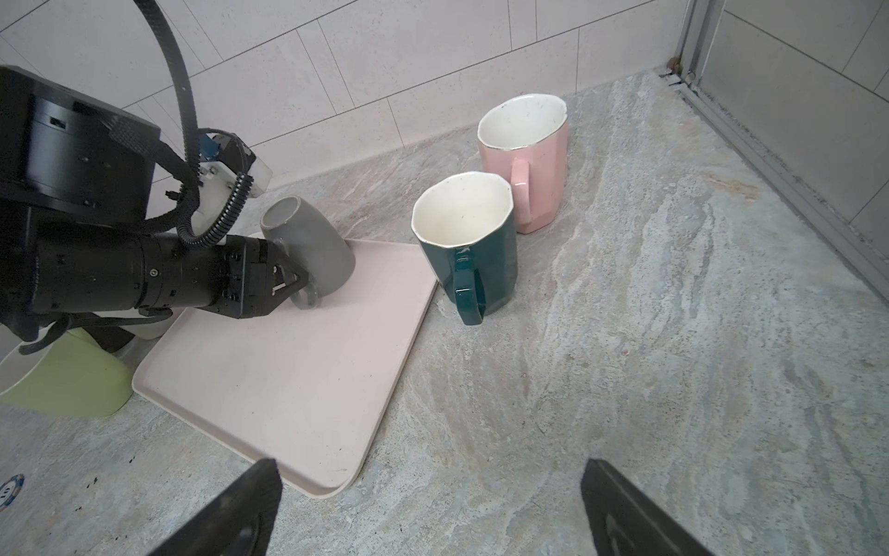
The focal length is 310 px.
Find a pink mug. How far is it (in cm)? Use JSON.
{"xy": [523, 130], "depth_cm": 33.2}
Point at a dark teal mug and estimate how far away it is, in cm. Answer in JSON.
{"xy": [464, 221], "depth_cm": 30.4}
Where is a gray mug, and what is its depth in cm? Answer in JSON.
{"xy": [297, 228], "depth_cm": 34.5}
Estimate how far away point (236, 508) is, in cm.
6.9
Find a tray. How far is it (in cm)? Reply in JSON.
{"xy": [282, 383], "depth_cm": 35.3}
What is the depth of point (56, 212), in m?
0.17
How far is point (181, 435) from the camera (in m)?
0.36
